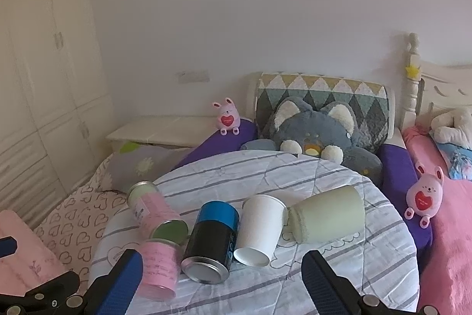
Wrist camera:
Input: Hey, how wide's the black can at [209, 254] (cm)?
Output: I'd say 6.1 cm.
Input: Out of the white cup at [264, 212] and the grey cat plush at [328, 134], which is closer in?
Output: The nearer one is the white cup.
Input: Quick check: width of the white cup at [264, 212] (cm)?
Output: My estimate is 5.9 cm.
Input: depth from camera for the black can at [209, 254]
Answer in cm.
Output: Around 28.7 cm.
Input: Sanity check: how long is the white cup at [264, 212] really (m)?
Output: About 0.104 m.
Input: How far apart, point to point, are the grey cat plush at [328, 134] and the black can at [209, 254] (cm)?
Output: Around 82.1 cm, point to point.
